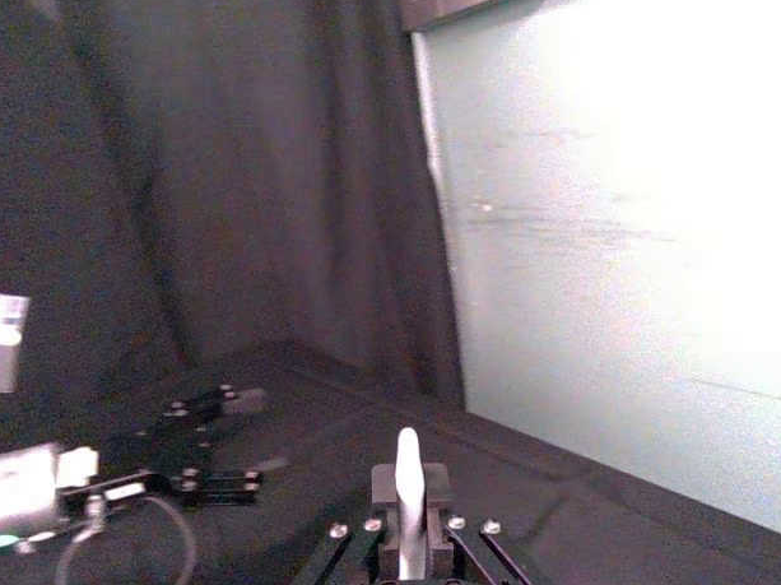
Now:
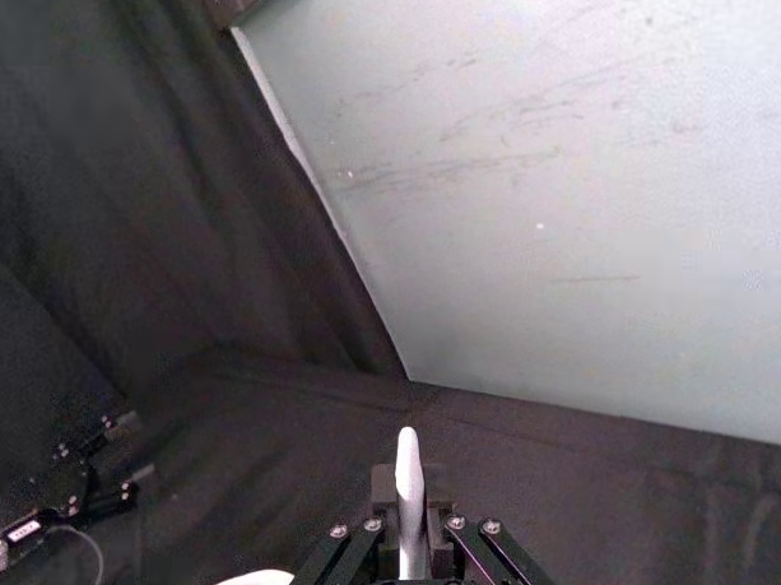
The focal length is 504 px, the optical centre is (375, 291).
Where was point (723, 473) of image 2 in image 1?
out of view
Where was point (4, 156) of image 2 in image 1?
[163, 89]
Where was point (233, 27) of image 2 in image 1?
[418, 32]
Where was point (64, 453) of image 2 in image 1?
[180, 412]
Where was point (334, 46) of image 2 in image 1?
[524, 78]
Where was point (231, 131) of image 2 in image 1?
[380, 132]
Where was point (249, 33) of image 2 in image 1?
[433, 42]
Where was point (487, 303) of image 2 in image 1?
[595, 381]
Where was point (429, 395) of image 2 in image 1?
[584, 466]
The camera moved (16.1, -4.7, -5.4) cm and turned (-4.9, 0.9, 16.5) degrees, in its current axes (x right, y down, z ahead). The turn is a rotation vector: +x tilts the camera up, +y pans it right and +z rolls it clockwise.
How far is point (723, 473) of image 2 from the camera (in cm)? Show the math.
Match in image 1: out of view, so can't triangulate
Depth by eye ≈ 32.7 cm
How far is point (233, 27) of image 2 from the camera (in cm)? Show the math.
Match in image 1: (418, 32)
Lens distortion: small
Corrected for the turn = (418, 32) rotated by (4.9, -0.9, -16.5) degrees = (327, -25)
Parallax in x = 327 - 233 = 94 px
Pixels from centre = 327 - 375 = -48 px
Depth = (focal length · move right - pixels from centre · move ahead) / parallax = (504 · 16.1 - (-48) · (-5.4)) / 94 = (8114.4 - 259.2) / 94 = 7855.2 / 94 = 83.6 cm
